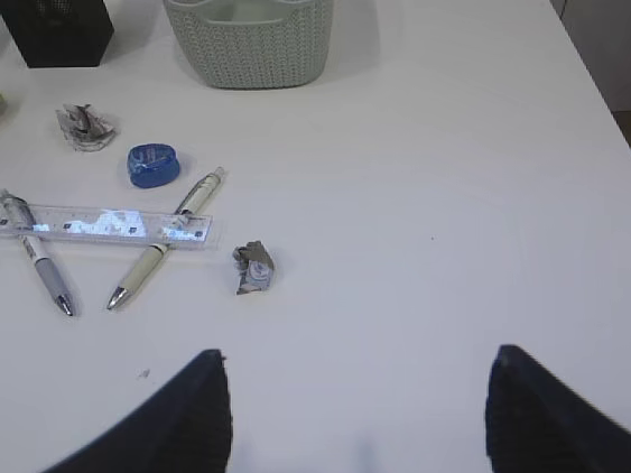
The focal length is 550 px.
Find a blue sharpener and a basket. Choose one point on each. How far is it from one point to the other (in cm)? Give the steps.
Blue sharpener: at (152, 165), depth ≈ 45.0 cm
Basket: at (242, 44), depth ≈ 49.3 cm
Gap in the image plane ≈ 13.1 cm
Depth gap = 49.3 - 45.0 = 4.3 cm
Straight-line distance = √(gap in the image plane² + depth gap²) = √(13.1² + 4.3²) = 13.8 cm
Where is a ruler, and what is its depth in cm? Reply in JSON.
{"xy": [91, 224], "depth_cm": 41.6}
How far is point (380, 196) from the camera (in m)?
0.453
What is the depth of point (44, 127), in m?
0.507
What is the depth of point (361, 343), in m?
0.368
